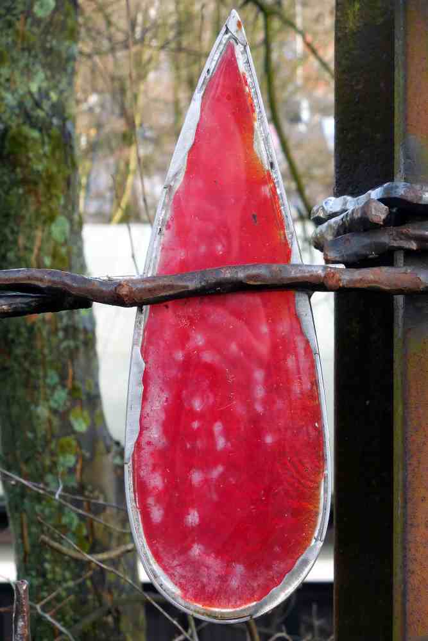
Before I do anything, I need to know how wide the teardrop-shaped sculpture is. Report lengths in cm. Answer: 9.9
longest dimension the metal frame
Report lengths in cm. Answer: 32.0
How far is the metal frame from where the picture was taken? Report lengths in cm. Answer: 62.3
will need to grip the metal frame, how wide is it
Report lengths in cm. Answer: 9.4
